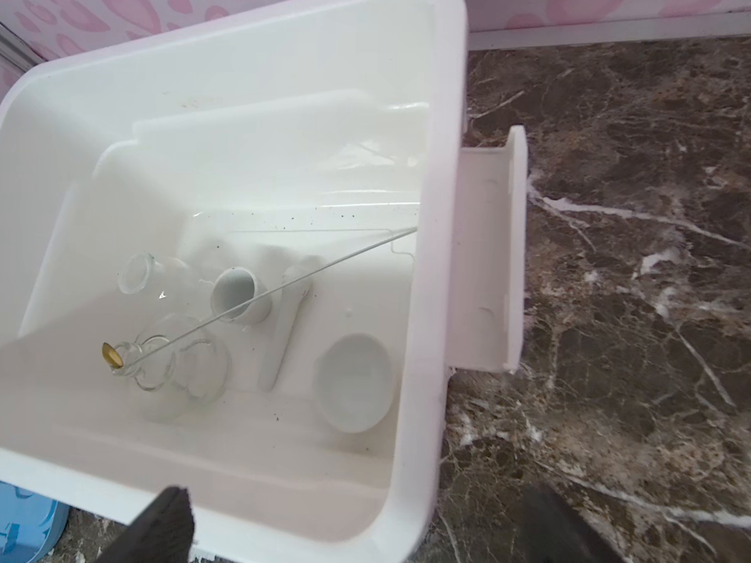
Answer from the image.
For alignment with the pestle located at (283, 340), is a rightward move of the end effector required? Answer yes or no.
No

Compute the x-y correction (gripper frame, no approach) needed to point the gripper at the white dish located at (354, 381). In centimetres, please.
0.4 centimetres to the right; 11.3 centimetres down

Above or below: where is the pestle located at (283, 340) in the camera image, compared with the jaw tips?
Above

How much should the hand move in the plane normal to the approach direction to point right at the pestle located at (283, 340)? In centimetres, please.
5.3 centimetres to the left; 11.8 centimetres down

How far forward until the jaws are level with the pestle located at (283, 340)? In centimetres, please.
Approximately 22.5 centimetres

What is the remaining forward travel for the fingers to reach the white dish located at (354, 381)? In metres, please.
Approximately 0.172 metres

